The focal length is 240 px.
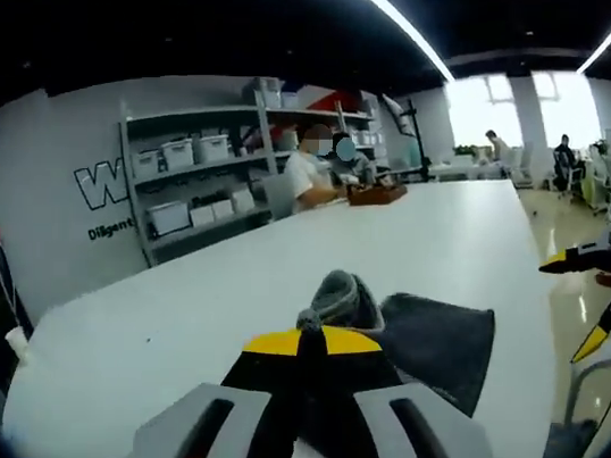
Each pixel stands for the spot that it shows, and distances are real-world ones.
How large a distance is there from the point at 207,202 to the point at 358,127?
3.38 metres

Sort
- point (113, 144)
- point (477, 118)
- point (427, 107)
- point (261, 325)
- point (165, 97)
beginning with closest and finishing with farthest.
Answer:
point (261, 325), point (113, 144), point (165, 97), point (477, 118), point (427, 107)

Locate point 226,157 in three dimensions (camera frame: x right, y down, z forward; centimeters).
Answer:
(-79.0, -70.8, 224.1)

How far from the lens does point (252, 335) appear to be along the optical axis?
371mm

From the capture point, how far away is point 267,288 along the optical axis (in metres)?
0.54

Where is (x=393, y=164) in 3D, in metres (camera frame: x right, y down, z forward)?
(1.976, -1.449, 5.030)

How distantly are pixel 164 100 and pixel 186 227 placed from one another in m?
1.58

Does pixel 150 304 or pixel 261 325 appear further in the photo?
pixel 150 304

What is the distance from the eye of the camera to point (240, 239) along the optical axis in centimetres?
108.1

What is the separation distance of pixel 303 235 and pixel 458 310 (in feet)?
2.30

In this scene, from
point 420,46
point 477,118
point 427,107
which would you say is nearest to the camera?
point 420,46

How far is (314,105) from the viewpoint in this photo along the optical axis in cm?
404.2

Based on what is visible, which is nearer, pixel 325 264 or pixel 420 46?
pixel 325 264

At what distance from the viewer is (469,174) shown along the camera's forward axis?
8.180 feet

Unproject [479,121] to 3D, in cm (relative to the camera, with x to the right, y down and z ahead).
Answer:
(398.2, -244.4, 402.7)

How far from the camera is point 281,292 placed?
50.8 centimetres

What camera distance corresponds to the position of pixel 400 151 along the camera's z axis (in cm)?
500.0

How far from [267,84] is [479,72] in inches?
186.45

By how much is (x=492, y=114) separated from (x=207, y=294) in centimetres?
614.4

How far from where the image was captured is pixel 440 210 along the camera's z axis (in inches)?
33.63

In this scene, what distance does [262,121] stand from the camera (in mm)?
2488

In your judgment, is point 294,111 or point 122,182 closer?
point 122,182

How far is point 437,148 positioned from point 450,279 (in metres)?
5.78
